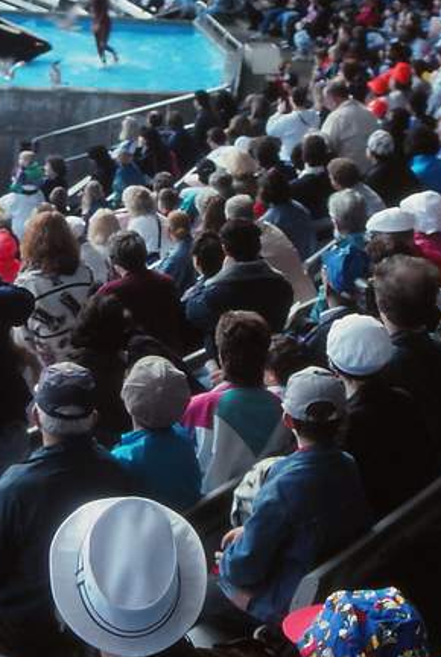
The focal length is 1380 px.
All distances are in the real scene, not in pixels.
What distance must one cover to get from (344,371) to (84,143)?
9218 millimetres

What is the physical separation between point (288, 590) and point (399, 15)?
1325 centimetres

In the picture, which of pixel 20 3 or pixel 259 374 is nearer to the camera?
pixel 259 374

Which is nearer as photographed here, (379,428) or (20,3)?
(379,428)

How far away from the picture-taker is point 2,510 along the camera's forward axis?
327 cm

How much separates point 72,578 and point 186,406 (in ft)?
4.71

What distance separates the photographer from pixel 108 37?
18.5 meters

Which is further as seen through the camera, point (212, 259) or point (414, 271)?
point (212, 259)

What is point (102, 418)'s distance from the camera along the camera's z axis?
4.53m

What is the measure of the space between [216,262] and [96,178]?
5.03 metres

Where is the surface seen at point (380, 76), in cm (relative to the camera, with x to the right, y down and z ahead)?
(124, -195, 1073)

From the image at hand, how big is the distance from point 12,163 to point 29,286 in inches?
385

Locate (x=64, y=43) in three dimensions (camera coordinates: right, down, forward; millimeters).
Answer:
(-2171, -3975, 19093)

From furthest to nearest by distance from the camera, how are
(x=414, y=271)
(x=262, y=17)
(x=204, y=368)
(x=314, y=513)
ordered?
(x=262, y=17) → (x=204, y=368) → (x=414, y=271) → (x=314, y=513)

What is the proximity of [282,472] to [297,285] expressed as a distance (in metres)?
2.85

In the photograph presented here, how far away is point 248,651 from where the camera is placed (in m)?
2.65

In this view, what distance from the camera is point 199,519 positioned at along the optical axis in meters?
3.82

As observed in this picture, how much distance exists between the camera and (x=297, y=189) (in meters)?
7.51

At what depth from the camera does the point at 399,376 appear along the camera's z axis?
388 centimetres

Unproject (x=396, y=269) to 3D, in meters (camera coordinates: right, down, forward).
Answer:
(0.50, -0.17, 3.99)

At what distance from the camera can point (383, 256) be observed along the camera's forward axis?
16.7 ft

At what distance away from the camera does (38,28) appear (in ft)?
66.0

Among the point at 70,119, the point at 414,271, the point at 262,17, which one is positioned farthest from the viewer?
the point at 262,17
